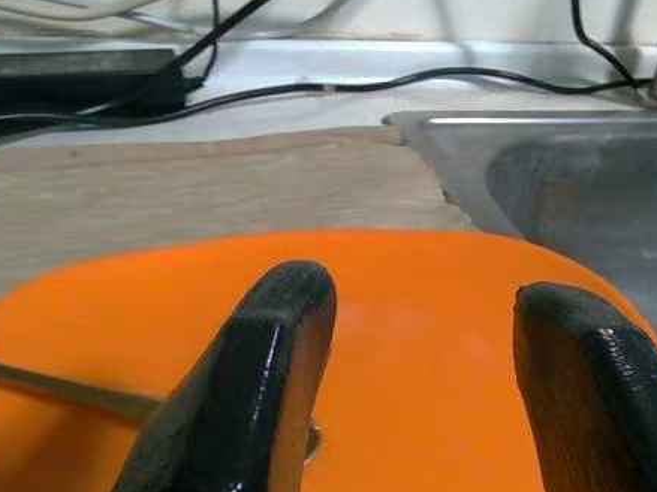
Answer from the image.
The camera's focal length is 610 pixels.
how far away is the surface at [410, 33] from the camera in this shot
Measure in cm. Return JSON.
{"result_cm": 49.5}

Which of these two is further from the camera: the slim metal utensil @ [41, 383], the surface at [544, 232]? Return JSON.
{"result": "surface at [544, 232]"}

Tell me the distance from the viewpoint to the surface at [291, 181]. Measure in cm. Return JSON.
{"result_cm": 34.1}

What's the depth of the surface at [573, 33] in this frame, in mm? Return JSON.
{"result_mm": 523}

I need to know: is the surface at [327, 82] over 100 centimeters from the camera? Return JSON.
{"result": false}

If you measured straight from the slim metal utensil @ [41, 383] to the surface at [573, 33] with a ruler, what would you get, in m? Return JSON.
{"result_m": 0.509}

